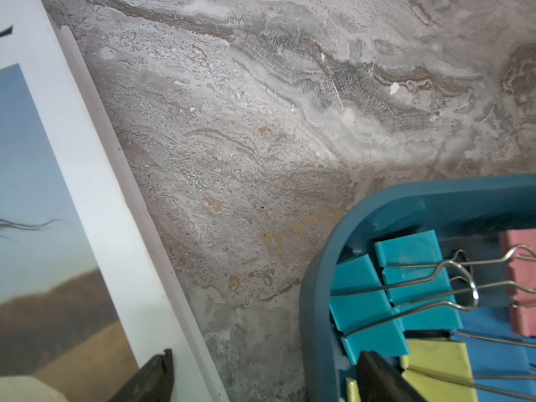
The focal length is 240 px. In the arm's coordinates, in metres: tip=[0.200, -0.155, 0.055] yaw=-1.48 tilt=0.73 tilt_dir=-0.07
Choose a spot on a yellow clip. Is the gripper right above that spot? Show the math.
Yellow clip: at (439, 369)
Going straight down, the gripper lands at: (256, 333)
Offset right in the image ≈ 0.095 m
Offset up in the image ≈ -0.016 m
Image right, in the arm's axes = (cos(yaw), sin(yaw)) = (cos(-1.48), sin(-1.48)) = (0.091, -0.996)
Image up, in the arm's axes = (-sin(yaw), cos(yaw)) = (0.996, 0.091)
Move = offset right · image right + offset up · image up = 0.095 · (0.091, -0.996) + (-0.016) · (0.996, 0.091) = (-0.007, -0.096) m
Target = tip + move = (0.200, -0.155) + (-0.007, -0.096) = (0.193, -0.251) m
Distance to move = √((-0.007)² + (-0.096)²) = 0.096 m
Lined up (within 0.02 m)? 0.096 ≥ 0.02, so no
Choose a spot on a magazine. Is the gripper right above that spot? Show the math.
Magazine: at (17, 189)
Going straight down, the gripper lands at: (256, 333)
Offset right in the image ≈ -0.103 m
Offset up in the image ≈ 0.062 m
Image right, in the arm's axes = (cos(yaw), sin(yaw)) = (cos(-1.48), sin(-1.48)) = (0.091, -0.996)
Image up, in the arm's axes = (-sin(yaw), cos(yaw)) = (0.996, 0.091)
Move = offset right · image right + offset up · image up = -0.103 · (0.091, -0.996) + 0.062 · (0.996, 0.091) = (0.052, 0.108) m
Target = tip + move = (0.200, -0.155) + (0.052, 0.108) = (0.252, -0.047) m
Distance to move = √(0.052² + 0.108²) = 0.120 m
Lined up (within 0.02 m)? 0.120 ≥ 0.02, so no
